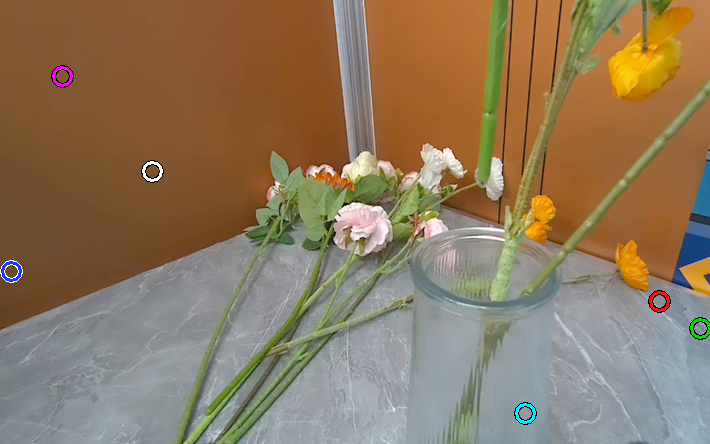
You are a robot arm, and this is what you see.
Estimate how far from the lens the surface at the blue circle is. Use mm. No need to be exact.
606mm
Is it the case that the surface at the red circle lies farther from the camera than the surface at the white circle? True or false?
False
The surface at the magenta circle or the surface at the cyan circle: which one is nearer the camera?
The surface at the cyan circle
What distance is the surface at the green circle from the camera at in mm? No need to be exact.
381mm
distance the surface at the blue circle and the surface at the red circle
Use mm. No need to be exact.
822mm
